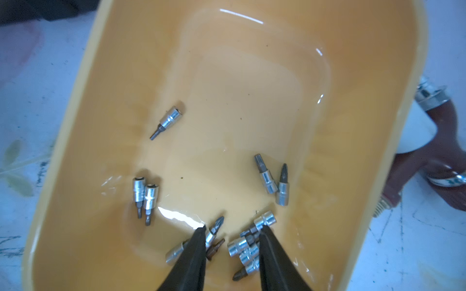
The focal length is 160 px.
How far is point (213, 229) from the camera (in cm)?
14.0
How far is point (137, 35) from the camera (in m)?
0.103
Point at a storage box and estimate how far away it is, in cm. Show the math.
Pixel: (75, 130)
Edges: (55, 145), (396, 145)
Size in the image = 396 - 55 = 341 px
Physical size ~ 17.4 cm
Distance from the camera = focal length * physical size / size in the image = 160 * 17.4 / 341 = 8.2 cm
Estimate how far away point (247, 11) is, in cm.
13.7
